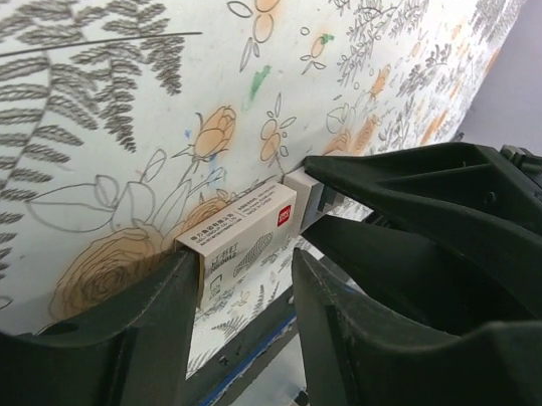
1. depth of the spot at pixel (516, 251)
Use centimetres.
~13.2cm
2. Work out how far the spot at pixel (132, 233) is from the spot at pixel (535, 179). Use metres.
~0.163m
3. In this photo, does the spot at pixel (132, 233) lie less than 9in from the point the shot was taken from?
yes
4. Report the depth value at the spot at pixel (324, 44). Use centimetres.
~15.5cm
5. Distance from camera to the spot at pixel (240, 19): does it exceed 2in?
yes
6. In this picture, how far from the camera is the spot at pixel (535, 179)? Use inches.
~6.7in
